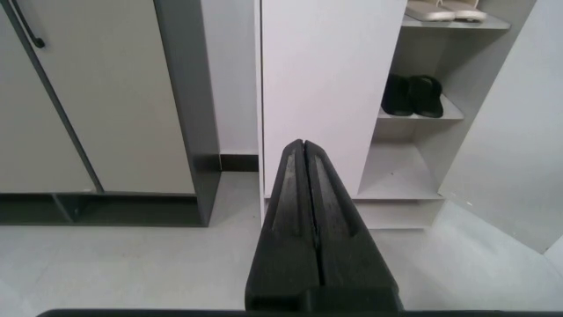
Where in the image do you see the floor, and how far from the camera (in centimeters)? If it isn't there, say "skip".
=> <132, 263>, 75.1 cm
